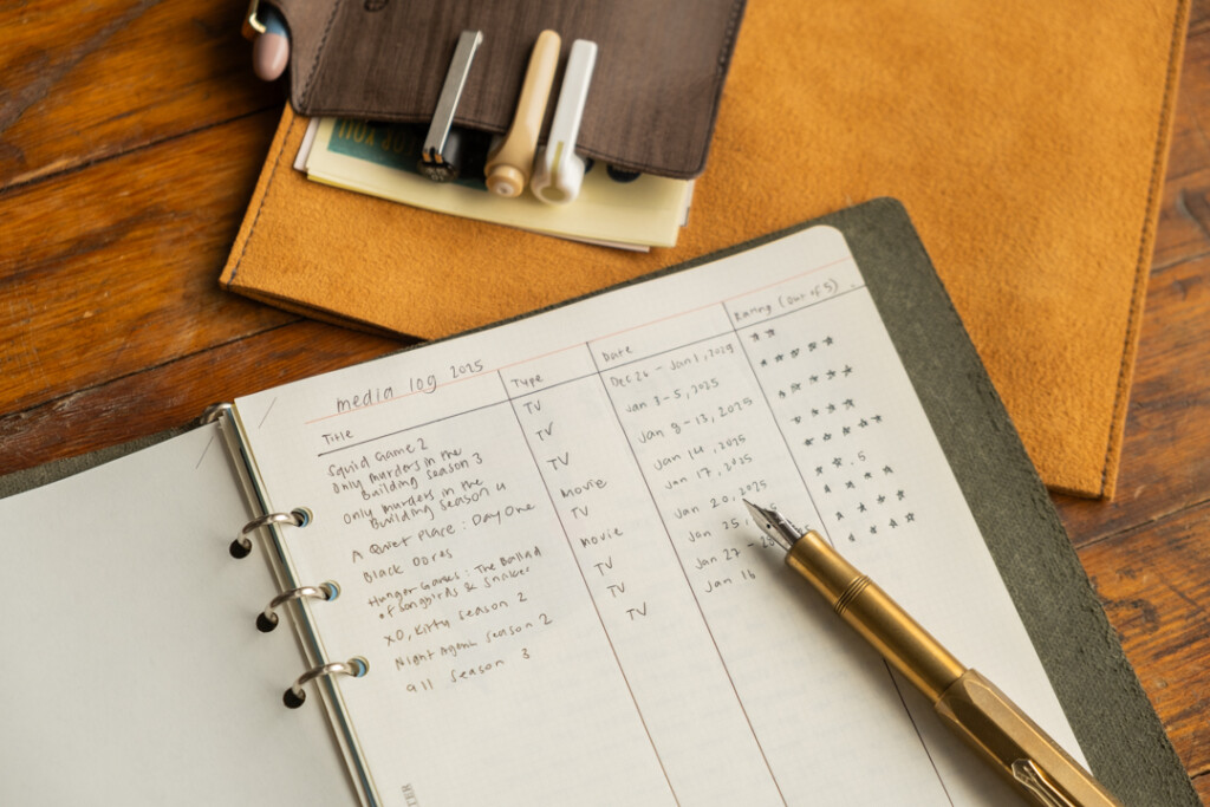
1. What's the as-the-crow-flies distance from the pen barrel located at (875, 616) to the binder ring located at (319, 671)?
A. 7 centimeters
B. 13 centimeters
B. 13 centimeters
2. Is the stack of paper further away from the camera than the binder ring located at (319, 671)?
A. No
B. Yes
B. Yes
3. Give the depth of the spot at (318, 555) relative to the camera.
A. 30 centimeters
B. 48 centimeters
A. 30 centimeters
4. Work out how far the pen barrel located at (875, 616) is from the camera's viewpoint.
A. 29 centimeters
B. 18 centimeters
A. 29 centimeters
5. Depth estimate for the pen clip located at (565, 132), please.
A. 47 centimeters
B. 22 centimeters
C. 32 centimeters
C. 32 centimeters
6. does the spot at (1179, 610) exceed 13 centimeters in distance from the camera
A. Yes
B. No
A. Yes
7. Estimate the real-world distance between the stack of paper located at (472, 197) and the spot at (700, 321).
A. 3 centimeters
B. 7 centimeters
B. 7 centimeters
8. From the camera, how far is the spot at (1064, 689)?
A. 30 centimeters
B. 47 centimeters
A. 30 centimeters
